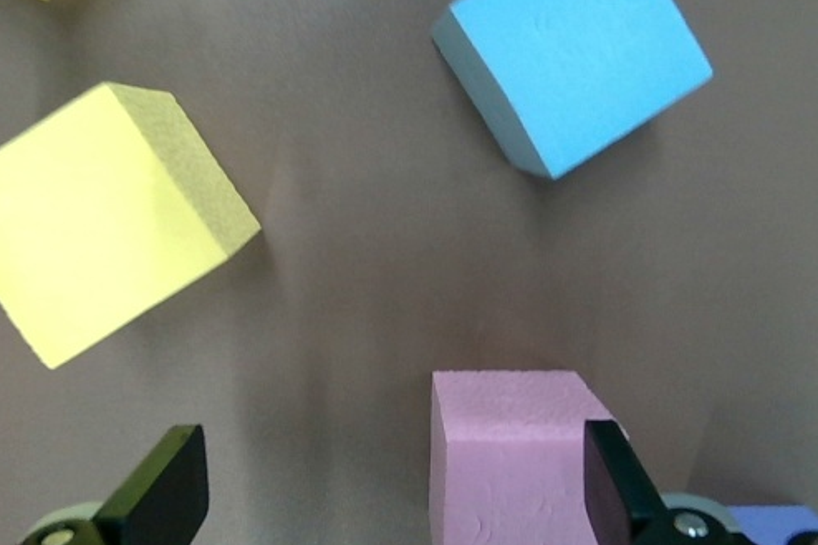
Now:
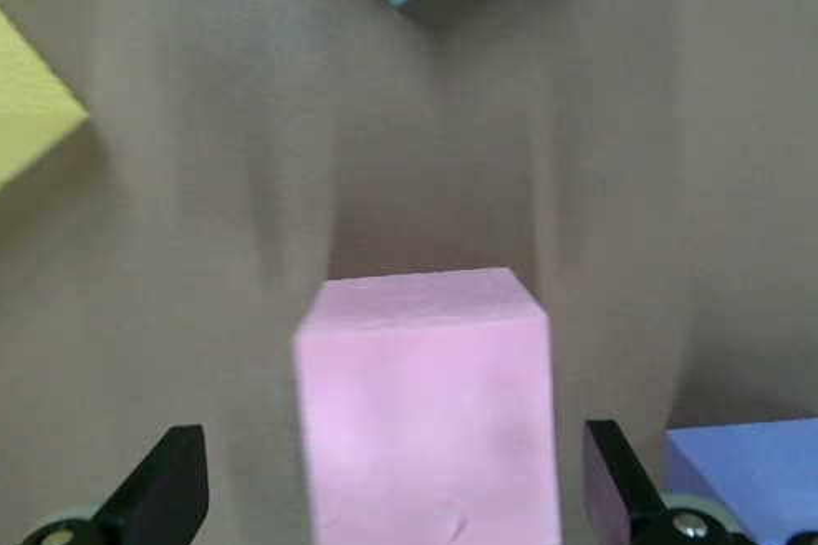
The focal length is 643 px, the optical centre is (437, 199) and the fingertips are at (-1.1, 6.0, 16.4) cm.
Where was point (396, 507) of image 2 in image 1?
out of view
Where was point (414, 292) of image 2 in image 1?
[513, 394]
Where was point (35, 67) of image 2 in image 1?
[231, 190]
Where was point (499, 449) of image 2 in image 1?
[579, 529]
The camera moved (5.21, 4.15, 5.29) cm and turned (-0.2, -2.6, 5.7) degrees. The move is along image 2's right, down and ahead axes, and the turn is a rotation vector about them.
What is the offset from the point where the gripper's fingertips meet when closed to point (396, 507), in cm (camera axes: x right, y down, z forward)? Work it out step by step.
In image 1: out of view, so can't triangulate
Depth ≈ 15.3 cm
Right of the camera = (x - centre x) · depth / focal length = (396 - 437) · 15.3 / 643 = -1.0 cm
Down from the camera = (y - centre y) · depth / focal length = (507 - 199) · 15.3 / 643 = 7.3 cm
Offset = (right, down, depth) - fingertips = (-1.0, 7.3, 15.3) - (-1.1, 6.0, 16.4) = (0.1, 1.3, -1.1) cm
Between the fingers? maybe
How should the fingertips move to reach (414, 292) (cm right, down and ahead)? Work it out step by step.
In image 1: (513, 394)
Lens distortion: small
Without the rotation = (513, 394) rotated by (0.2, 2.6, -5.7) degrees = (562, 383)
Shift in x = 562 - 414 = 148 px
Pixels from centre = 562 - 437 = 125 px
Depth = (focal length · move right - pixels from centre · move ahead) / shift = (643 · 5.21 - 125 · 5.29) / 148 = (3350.03 - 661.25) / 148 = 2688.78 / 148 = 18.2 cm
Right of the camera = (x - centre x) · depth / focal length = (414 - 437) · 18.2 / 643 = -0.7 cm
Down from the camera = (y - centre y) · depth / focal length = (292 - 199) · 18.2 / 643 = 2.6 cm
Offset = (right, down, depth) - fingertips = (-0.7, 2.6, 18.2) - (-1.1, 6.0, 16.4) = (0.4, -3.4, 1.8) cm
Between the fingers? no
